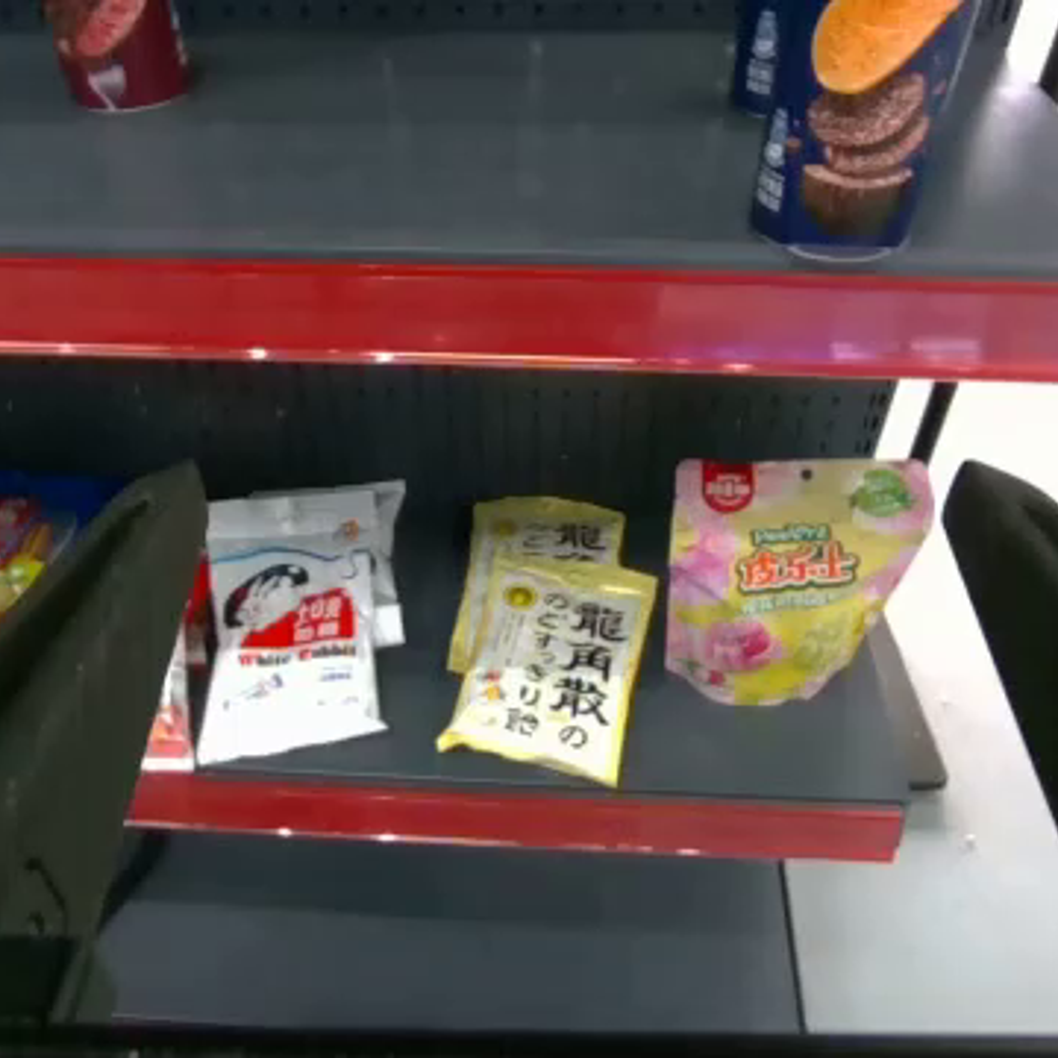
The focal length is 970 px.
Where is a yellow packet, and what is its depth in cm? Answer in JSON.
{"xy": [542, 709], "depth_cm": 70.3}
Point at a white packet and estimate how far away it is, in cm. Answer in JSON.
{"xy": [286, 545], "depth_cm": 77.7}
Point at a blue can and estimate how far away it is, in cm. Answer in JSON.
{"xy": [868, 48], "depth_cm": 32.3}
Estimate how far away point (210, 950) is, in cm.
102.0
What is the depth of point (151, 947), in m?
1.021
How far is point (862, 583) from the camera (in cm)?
67.0
